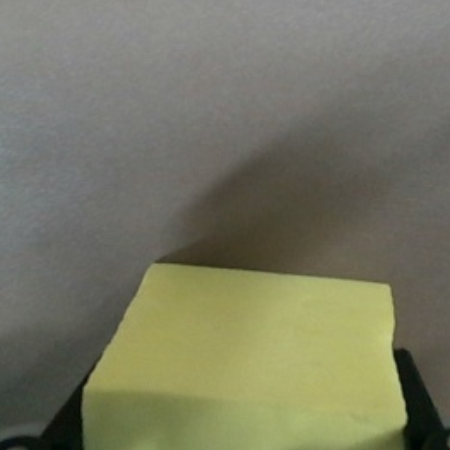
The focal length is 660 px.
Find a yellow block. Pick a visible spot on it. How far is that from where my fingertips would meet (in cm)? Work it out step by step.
Where the fingertips would meet: pixel (256, 375), depth ≈ 16.4 cm
Yellow block: pixel (245, 413), depth ≈ 11.9 cm
Forward = object depth - fingertip depth = 11.9 - 16.4 = -4.5 cm
Right of the fingertips ≈ 0.1 cm
Down from the fingertips ≈ -1.0 cm
Distance = √(forward² + right² + down²) = √((-4.5)² + 0.1² + (-1.0)²) = 4.6 cm
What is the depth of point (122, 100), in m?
0.167
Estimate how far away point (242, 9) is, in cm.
16.2
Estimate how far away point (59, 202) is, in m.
0.172
